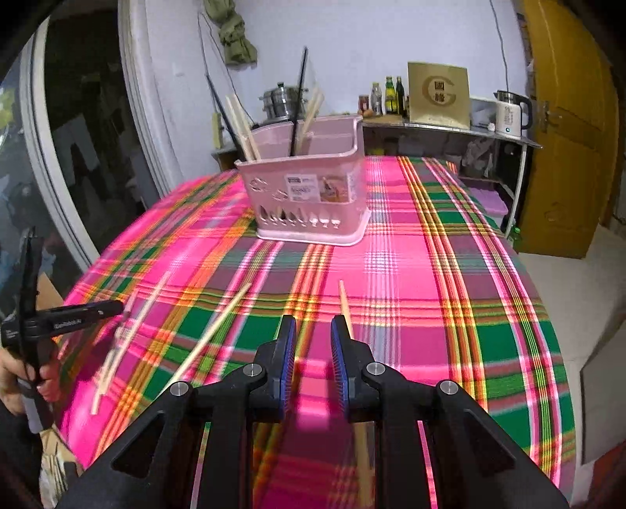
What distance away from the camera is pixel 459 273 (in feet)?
0.696

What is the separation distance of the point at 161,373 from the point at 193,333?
5.4cm

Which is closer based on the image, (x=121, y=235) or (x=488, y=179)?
(x=121, y=235)

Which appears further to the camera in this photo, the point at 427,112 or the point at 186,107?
the point at 186,107

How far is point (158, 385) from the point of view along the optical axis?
6.52 inches

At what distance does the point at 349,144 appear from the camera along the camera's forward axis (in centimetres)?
24.7

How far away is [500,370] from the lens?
12.7 centimetres

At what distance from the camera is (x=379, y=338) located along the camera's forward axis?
17.9cm

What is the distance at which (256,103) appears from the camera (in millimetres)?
1431

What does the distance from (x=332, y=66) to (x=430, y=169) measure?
1.255m

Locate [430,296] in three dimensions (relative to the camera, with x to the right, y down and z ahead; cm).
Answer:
(10.9, 3.1, 20.0)

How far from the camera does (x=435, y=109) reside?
81.8cm

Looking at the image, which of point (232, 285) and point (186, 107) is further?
point (186, 107)

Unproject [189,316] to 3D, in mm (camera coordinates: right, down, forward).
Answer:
(-130, 57, 230)

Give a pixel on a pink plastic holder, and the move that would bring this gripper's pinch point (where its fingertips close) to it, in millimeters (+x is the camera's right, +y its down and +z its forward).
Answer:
(309, 196), offset (-3, -110, 131)

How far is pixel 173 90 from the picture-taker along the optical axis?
0.872 meters

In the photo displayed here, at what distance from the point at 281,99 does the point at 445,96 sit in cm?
85.9

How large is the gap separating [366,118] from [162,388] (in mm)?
1252
